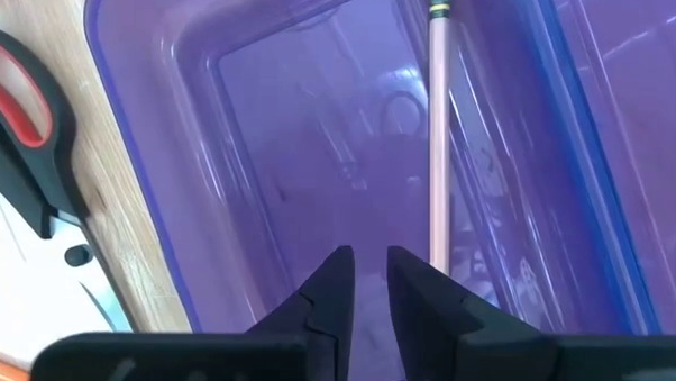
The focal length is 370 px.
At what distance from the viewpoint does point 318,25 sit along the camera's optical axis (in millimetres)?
153

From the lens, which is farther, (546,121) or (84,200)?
(84,200)

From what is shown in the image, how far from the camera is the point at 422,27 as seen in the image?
14.7 centimetres

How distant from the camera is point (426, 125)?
0.487 ft

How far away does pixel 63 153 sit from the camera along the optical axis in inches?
6.69

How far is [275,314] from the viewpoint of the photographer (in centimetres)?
6.4

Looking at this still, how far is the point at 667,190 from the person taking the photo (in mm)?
139

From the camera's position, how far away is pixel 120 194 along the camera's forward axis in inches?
6.75

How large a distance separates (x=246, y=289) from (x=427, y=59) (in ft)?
0.41

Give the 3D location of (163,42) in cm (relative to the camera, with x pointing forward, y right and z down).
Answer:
(15.7, -7.6, -6.4)

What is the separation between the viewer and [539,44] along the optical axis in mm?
137

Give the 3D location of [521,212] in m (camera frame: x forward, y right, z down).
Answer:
(0.143, 0.072, 0.009)

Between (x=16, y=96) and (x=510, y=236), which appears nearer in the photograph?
(x=510, y=236)

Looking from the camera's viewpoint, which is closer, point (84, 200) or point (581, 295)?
point (581, 295)

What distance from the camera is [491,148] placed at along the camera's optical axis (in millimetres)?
145

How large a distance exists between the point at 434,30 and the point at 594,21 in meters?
0.06

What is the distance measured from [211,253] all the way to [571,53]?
0.17 metres

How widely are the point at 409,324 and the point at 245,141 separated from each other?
109 millimetres

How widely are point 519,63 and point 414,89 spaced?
39mm

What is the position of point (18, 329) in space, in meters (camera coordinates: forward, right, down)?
(0.184, -0.166, 0.072)

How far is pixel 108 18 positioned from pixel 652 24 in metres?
0.20
